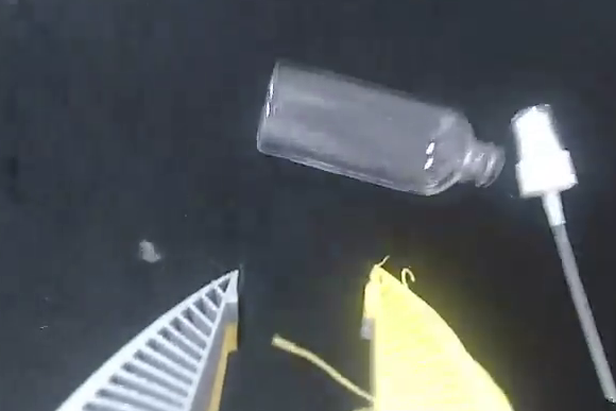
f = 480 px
Prompt: how long is the bottle
Response: 11.0 cm

Prompt: please estimate depth for the bottle
Response: 21.0 cm

Prompt: Does the bottle stretch wider than 8.5 cm? Yes or no?
Response: no

